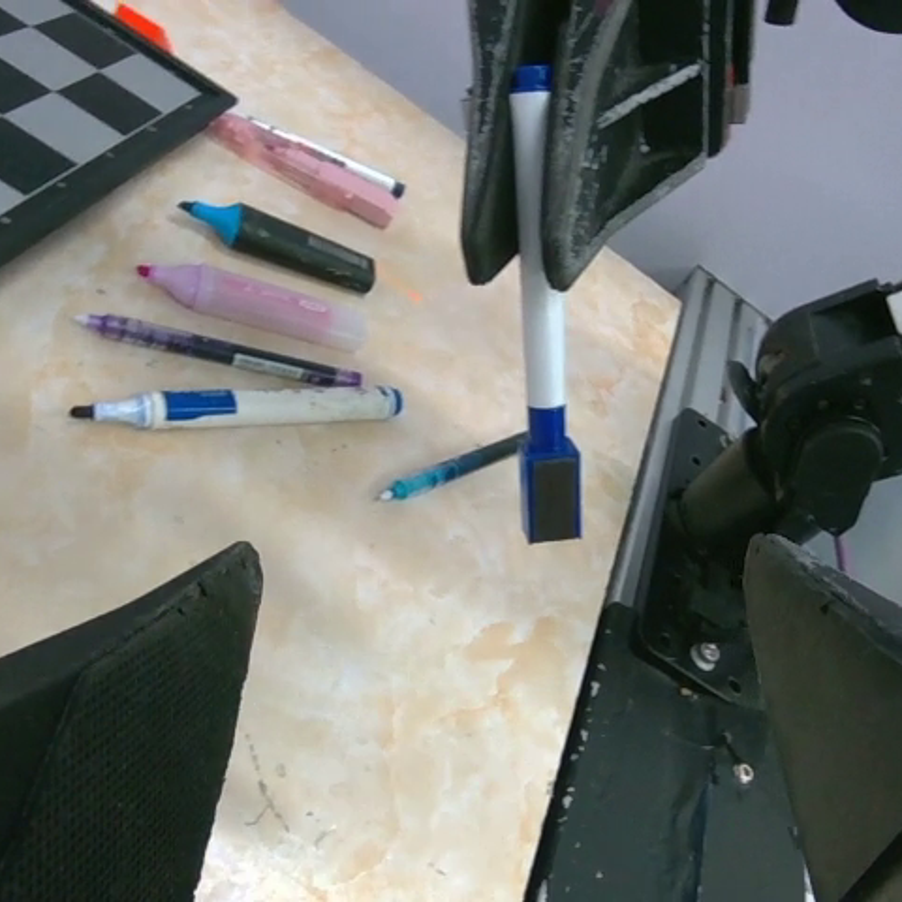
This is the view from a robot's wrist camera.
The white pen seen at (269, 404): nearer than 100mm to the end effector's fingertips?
no

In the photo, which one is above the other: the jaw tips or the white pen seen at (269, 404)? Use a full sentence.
In the photo, the white pen seen at (269, 404) is above the jaw tips.

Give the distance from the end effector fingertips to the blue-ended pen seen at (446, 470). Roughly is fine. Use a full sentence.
The blue-ended pen seen at (446, 470) lies roughly 227mm from the fingertips.

